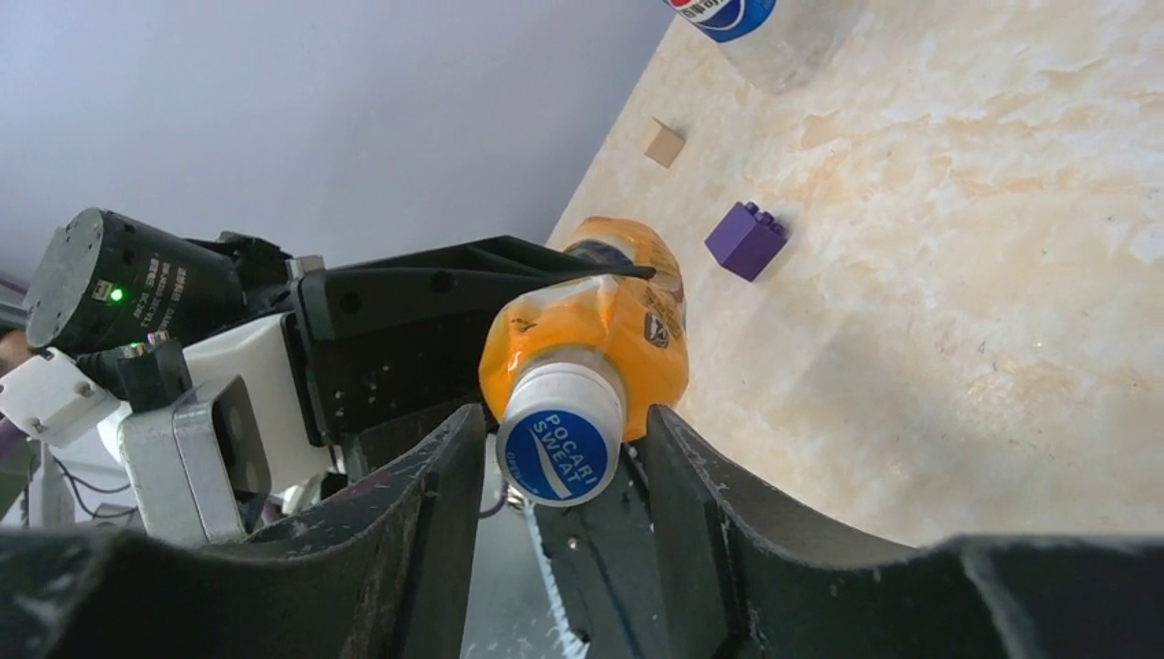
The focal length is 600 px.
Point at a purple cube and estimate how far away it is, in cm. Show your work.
Position in the image: (746, 240)
Edges: (723, 266), (769, 214)
Apparent size = √((769 − 723)² + (266 − 214)²) = 69 px
True size ≈ 4.5 cm
Depth = focal length × true size ÷ apparent size = 600 × 4.5 ÷ 69 = 39.1 cm
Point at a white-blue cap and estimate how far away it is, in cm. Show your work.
Position in the image: (563, 419)
Edges: (546, 504), (574, 364)
Apparent size = √((574 − 546)² + (504 − 364)²) = 143 px
True size ≈ 3.5 cm
Depth = focal length × true size ÷ apparent size = 600 × 3.5 ÷ 143 = 14.7 cm
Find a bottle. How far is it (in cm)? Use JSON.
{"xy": [584, 357], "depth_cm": 16.3}
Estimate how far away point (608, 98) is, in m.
0.737
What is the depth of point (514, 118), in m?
0.716
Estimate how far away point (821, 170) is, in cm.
39.9
